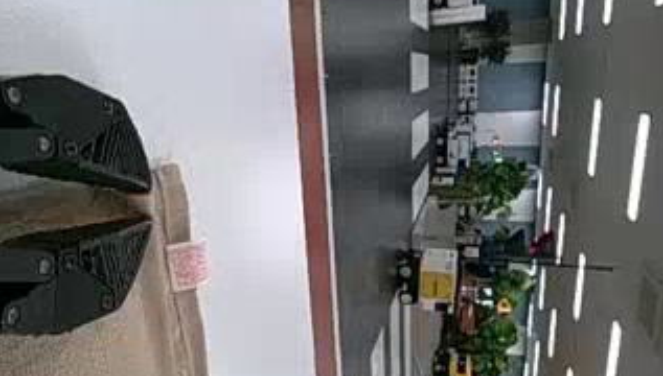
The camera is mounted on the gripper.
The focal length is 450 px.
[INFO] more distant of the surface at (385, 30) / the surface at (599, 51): the surface at (599, 51)
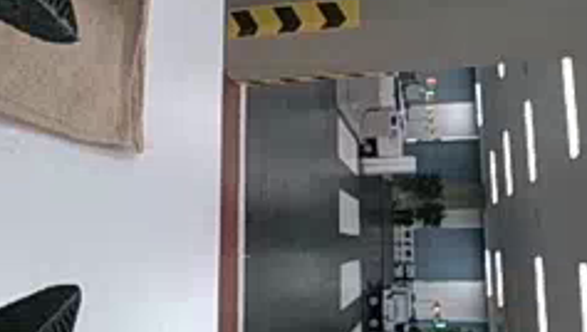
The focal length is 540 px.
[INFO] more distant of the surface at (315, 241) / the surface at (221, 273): the surface at (315, 241)
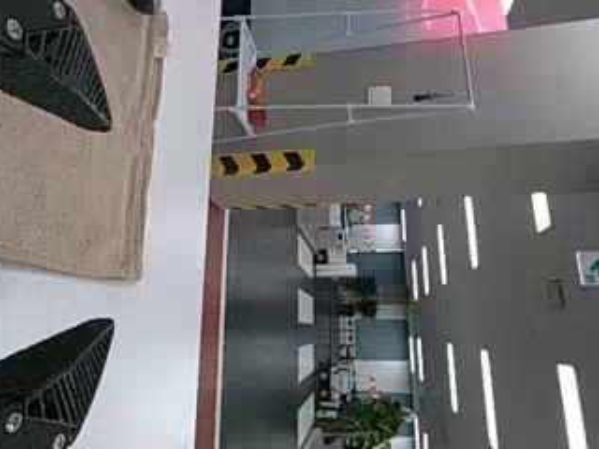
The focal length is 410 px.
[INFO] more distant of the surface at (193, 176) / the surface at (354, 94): the surface at (354, 94)
